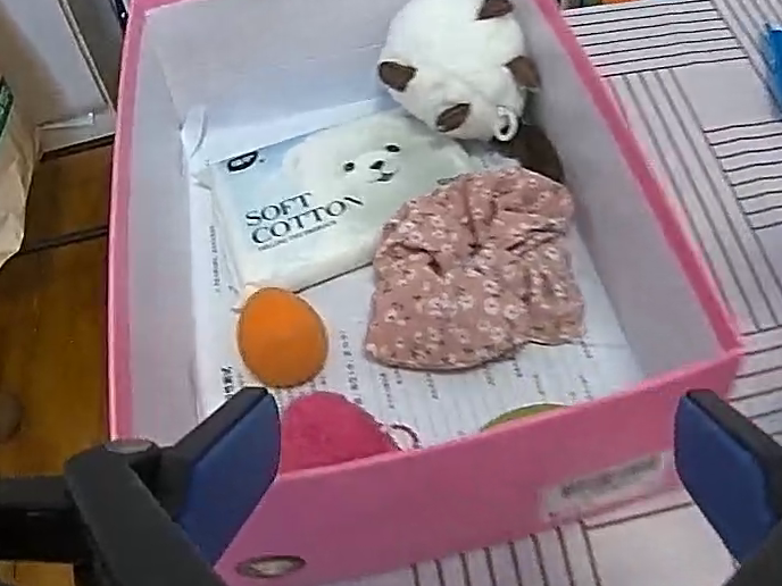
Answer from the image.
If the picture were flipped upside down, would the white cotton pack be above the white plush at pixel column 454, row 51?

Yes.

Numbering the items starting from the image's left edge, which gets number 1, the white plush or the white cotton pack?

The white cotton pack.

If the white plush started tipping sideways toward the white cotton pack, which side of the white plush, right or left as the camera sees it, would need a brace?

Left.

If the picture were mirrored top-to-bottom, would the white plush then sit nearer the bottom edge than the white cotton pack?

Yes.

